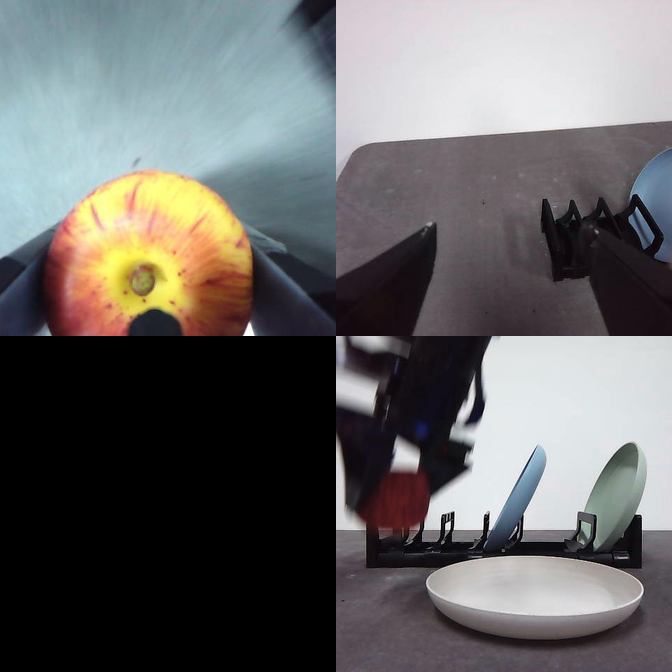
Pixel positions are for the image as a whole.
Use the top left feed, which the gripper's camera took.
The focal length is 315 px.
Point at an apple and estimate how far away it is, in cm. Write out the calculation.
Position in the image: (147, 255)
Edge pixels: (49, 253), (251, 253)
Size in pixels = 251 − 49 = 202 px
Actual size ≈ 5.8 cm
Distance from the camera = focal length × actual size / size in pixels = 315 × 5.8 / 202 = 9.0 cm
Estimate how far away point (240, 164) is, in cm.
21.6
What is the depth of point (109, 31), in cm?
22.6
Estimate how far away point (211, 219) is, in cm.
8.7
